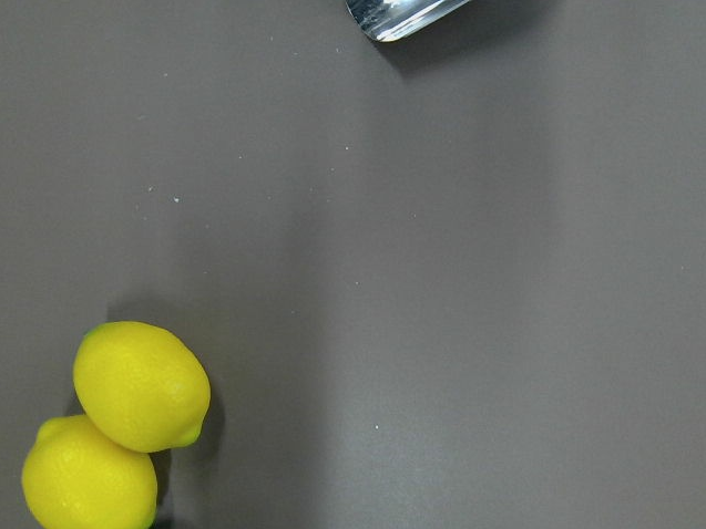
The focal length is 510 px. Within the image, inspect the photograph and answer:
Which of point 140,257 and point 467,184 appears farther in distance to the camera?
point 140,257

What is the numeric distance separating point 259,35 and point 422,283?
19.4cm

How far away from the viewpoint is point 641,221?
315 mm

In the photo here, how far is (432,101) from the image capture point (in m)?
0.325

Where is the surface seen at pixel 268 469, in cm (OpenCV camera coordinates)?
(-5.6, 13.8, 34.4)

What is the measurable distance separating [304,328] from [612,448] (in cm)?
21.0

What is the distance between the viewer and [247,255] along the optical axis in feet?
1.116

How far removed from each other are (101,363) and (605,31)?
1.183 feet

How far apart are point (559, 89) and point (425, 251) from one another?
0.428 ft

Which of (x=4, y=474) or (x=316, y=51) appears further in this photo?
(x=4, y=474)

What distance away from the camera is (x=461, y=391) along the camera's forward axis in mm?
330

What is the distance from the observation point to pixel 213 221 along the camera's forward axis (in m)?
0.342

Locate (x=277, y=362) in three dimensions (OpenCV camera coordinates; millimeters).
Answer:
(-50, 65, 341)

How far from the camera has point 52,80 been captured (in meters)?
0.350

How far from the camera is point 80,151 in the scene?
350 millimetres

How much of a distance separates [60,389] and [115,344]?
0.320 feet

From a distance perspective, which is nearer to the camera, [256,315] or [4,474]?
[256,315]

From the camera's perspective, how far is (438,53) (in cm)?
32.3

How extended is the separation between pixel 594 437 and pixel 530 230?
5.40 inches

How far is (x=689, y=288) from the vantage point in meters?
0.314

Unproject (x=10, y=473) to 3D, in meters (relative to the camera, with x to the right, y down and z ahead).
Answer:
(-0.243, 0.148, 0.363)
